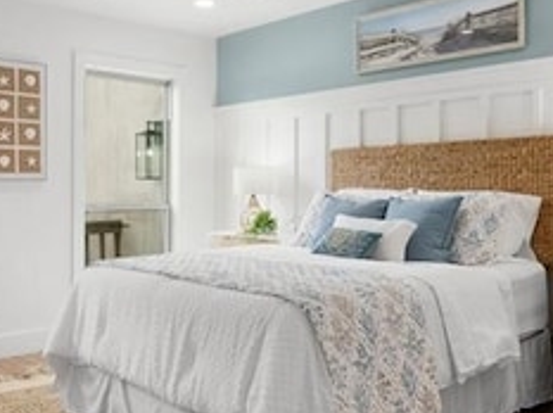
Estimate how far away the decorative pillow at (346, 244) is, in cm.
349.9
